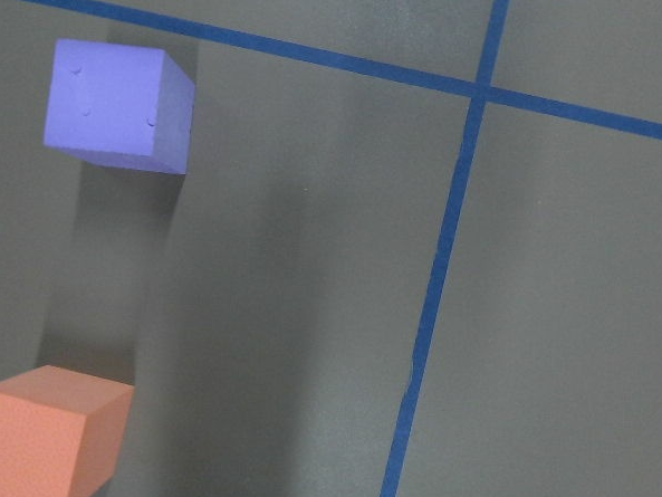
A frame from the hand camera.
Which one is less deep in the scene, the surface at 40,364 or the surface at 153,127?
the surface at 153,127
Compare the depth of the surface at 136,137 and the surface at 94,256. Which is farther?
the surface at 94,256
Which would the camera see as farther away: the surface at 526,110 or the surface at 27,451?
the surface at 526,110
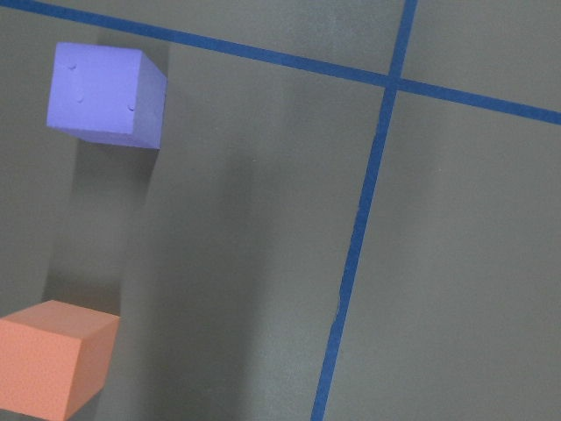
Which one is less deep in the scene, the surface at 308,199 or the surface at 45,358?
the surface at 45,358
